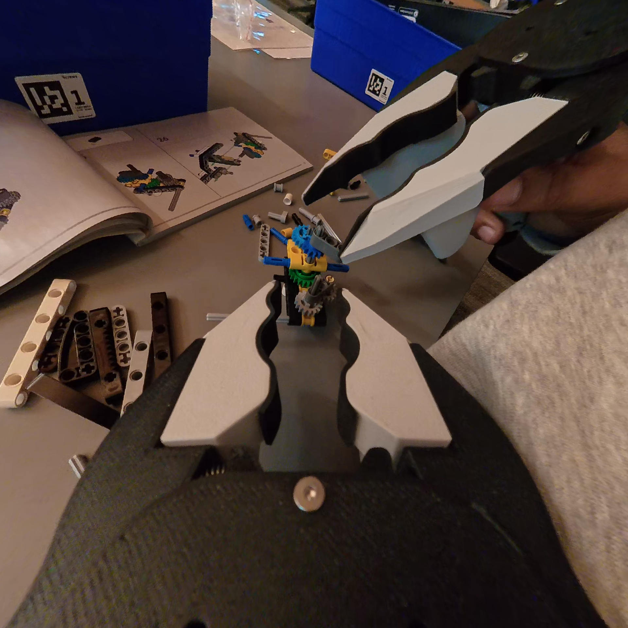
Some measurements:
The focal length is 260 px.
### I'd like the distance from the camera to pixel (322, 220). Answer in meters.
roughly 0.242 m

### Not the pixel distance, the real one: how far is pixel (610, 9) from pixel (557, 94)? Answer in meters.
roughly 0.045 m

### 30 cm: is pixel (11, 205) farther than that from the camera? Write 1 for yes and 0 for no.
0

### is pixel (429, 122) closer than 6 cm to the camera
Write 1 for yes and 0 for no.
0

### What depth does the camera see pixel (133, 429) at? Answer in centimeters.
roughly 6.5 cm

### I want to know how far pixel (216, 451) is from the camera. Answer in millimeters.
roughly 62 mm

